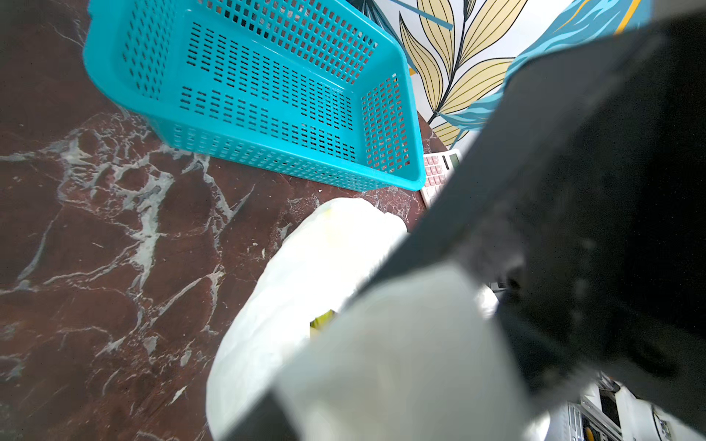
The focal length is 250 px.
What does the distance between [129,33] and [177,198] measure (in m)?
0.136

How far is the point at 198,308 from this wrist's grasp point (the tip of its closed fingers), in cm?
22.1

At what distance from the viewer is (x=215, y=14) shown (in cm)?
33.6

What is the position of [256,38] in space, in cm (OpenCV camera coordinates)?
(-14.4, -25.4, 37.0)

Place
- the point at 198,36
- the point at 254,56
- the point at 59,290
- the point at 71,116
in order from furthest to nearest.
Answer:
the point at 254,56
the point at 198,36
the point at 71,116
the point at 59,290

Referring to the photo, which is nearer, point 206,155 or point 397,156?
point 206,155

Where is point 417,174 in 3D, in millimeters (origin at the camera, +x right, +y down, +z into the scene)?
(95, -61, 357)

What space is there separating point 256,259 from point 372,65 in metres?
0.365

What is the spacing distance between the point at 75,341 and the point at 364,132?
16.71 inches

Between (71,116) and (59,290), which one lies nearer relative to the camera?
(59,290)

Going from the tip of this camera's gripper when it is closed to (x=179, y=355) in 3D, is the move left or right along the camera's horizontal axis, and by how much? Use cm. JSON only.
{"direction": "left", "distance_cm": 16.2}

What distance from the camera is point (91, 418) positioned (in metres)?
0.191

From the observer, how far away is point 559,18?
0.439m

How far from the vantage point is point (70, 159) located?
22.4 cm

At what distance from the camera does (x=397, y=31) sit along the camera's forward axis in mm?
556

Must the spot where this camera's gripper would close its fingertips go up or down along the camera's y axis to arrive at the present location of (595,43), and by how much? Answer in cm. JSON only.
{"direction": "up", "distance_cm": 7.8}

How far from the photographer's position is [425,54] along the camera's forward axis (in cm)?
56.4

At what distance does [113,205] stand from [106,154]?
4.9 centimetres

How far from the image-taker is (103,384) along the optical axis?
0.199 meters

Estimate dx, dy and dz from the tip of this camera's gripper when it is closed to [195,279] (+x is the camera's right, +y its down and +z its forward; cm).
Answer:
(-16.2, 0.8, 15.8)

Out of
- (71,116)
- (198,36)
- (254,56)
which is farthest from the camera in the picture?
(254,56)

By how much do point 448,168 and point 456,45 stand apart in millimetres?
244

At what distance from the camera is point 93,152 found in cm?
23.4

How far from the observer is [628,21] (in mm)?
410

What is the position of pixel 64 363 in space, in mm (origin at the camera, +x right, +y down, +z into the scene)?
(-223, 104, 191)

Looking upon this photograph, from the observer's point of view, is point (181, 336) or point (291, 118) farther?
point (291, 118)

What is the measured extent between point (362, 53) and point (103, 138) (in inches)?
14.53
